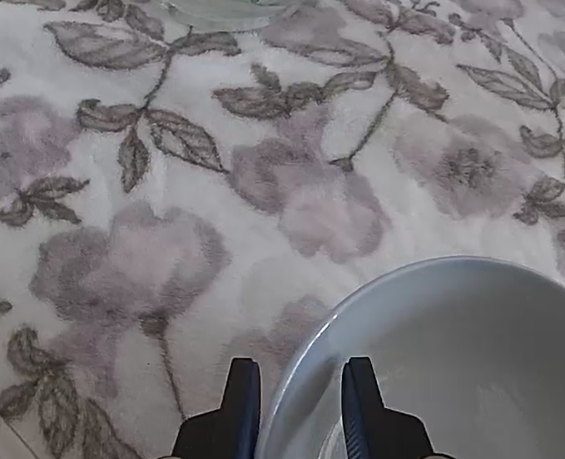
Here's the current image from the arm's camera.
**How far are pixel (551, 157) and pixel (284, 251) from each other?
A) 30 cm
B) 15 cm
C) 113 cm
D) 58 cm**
B

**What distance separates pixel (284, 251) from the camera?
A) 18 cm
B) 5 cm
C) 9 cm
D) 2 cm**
A

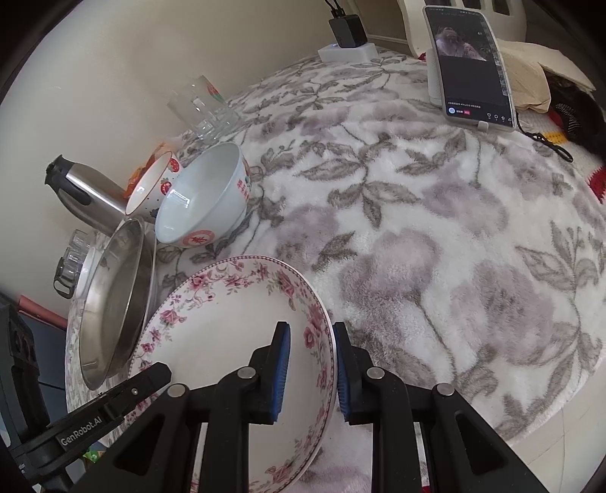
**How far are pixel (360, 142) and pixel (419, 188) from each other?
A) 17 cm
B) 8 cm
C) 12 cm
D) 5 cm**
B

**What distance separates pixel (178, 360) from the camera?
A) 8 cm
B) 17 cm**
B

